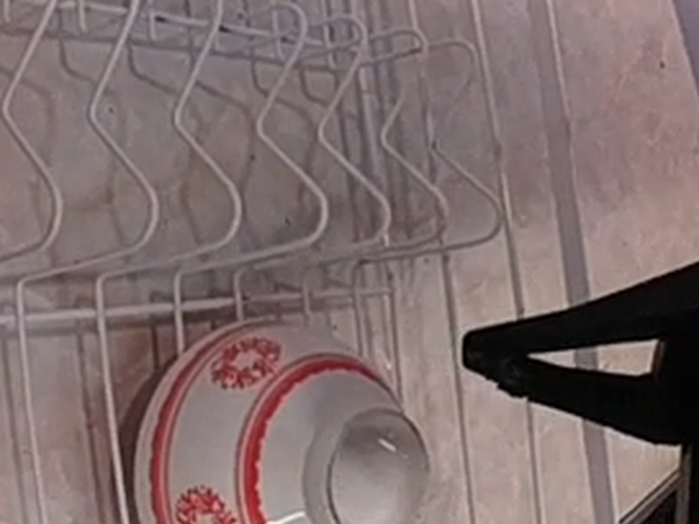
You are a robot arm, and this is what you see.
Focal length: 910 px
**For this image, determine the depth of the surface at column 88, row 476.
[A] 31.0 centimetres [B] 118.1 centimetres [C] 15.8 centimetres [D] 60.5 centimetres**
[A]

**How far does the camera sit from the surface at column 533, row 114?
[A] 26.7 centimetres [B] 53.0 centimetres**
[B]

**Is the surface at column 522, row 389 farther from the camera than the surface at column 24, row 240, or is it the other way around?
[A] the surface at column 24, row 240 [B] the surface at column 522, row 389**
[A]

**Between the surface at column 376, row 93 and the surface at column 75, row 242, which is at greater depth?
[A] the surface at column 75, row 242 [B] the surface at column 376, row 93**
[B]

